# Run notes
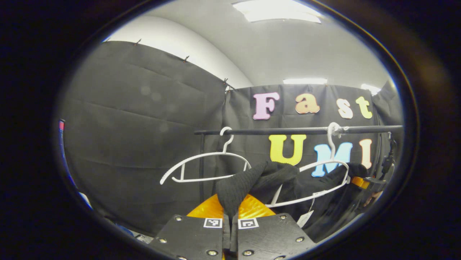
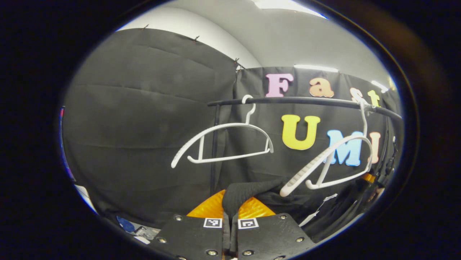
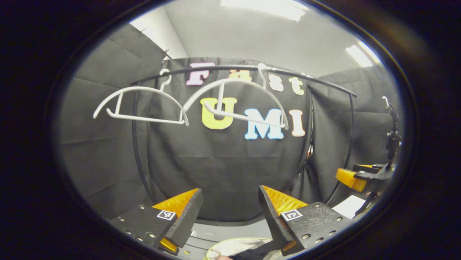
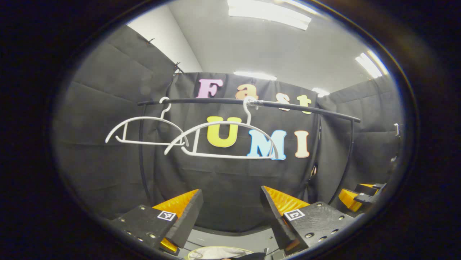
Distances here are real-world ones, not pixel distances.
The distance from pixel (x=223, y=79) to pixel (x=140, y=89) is 957 millimeters.
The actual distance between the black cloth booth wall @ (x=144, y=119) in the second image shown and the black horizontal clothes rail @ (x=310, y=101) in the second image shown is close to 796 millimeters.
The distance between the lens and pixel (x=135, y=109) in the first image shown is 586 millimeters.
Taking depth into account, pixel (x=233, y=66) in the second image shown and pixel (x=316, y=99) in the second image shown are 1434 millimeters apart.
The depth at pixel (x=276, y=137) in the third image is 855 millimeters.
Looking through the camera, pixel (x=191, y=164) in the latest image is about 1007 millimeters away.
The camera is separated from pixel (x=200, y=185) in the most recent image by 970 millimeters.
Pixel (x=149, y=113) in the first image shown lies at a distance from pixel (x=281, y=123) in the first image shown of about 1163 millimeters.
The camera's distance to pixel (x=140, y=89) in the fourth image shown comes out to 789 millimeters.
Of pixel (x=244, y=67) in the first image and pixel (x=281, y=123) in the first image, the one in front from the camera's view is pixel (x=281, y=123) in the first image.
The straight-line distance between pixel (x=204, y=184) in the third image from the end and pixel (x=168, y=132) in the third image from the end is 661 millimeters.
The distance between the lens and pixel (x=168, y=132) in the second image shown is 705 millimeters.
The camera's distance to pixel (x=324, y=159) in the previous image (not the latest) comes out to 745 millimeters.
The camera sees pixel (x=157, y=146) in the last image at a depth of 1036 millimeters.
